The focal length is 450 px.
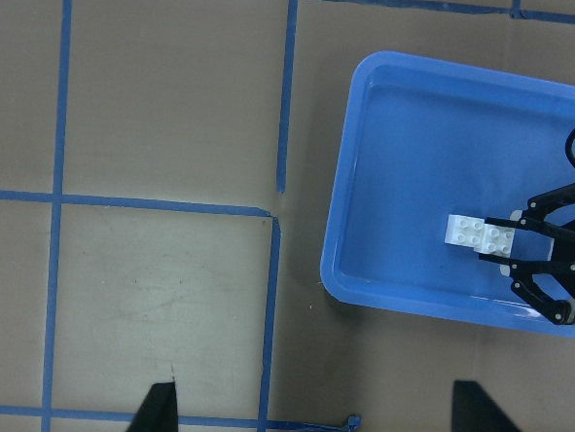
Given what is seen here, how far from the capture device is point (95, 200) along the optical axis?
491mm

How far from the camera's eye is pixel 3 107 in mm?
484

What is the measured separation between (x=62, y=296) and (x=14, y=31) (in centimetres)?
29.0

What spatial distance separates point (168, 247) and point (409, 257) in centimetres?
26.9

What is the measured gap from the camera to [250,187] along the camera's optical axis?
1.636 feet

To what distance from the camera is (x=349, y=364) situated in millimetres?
510

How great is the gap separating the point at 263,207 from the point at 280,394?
212mm

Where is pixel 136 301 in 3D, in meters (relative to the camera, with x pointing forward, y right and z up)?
(0.497, -0.167, -0.094)

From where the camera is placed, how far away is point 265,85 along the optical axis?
495 mm

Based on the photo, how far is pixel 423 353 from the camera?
0.514 meters

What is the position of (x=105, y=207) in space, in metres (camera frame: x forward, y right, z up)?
(0.492, -0.199, 0.009)

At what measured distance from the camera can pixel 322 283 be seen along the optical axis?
0.506 meters

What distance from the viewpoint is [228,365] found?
1.653 ft

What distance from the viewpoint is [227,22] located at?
19.34 inches

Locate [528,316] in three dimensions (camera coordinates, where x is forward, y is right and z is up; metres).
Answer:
(0.491, 0.262, -0.110)

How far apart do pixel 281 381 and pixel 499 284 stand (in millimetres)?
271

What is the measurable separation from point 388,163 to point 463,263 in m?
0.141

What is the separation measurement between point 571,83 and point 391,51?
20.7cm
